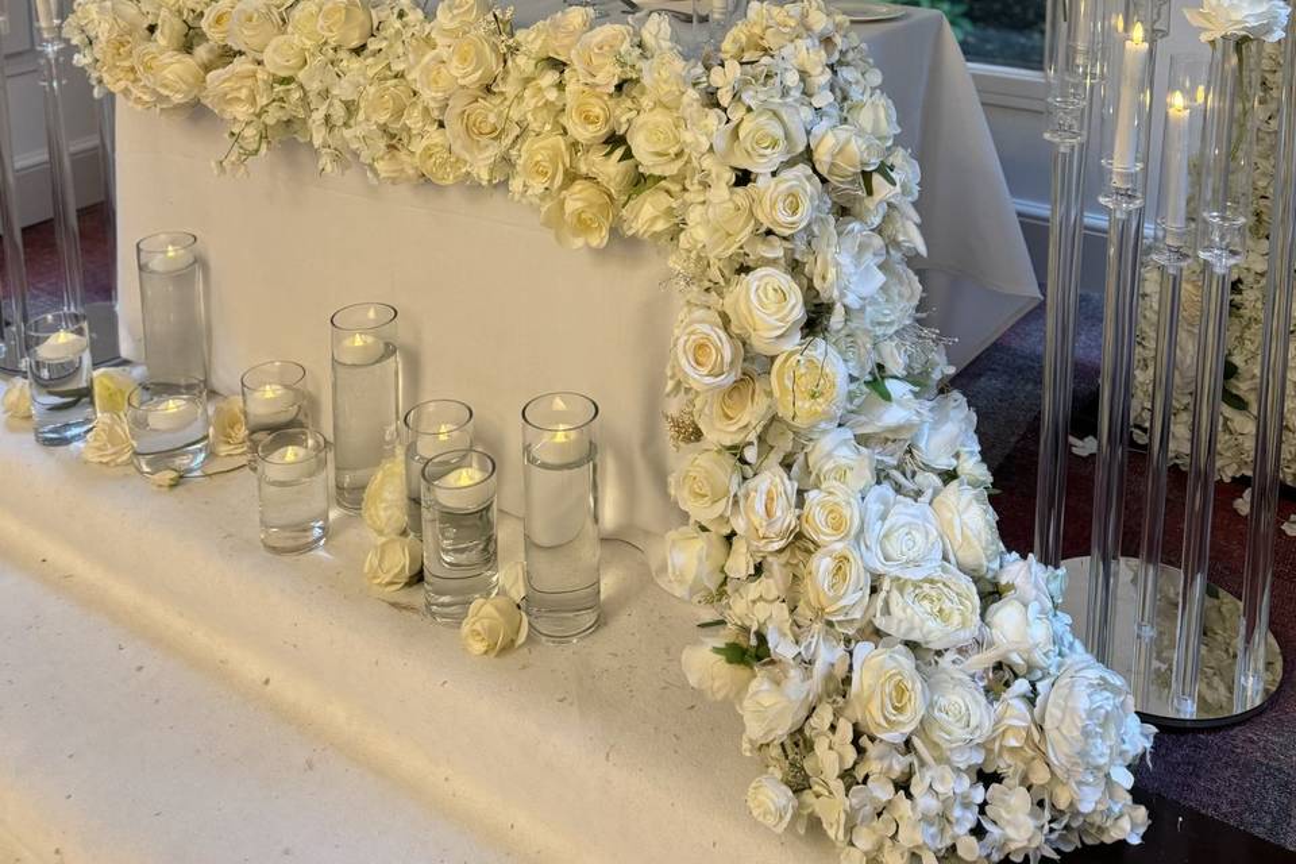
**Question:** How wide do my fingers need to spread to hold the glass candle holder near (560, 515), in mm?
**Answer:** I'd estimate 83 millimetres.

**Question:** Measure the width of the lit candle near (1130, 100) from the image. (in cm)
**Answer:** I'd say 2.8 centimetres.

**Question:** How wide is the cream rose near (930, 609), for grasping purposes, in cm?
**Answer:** 10.7 centimetres wide.

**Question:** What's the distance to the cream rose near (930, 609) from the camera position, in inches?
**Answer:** Close to 94.8 inches.

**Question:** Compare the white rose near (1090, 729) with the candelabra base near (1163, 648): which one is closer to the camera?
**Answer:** The white rose, by the look of it.

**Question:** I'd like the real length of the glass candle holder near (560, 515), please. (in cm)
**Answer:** Roughly 29.3 centimetres at its longest.

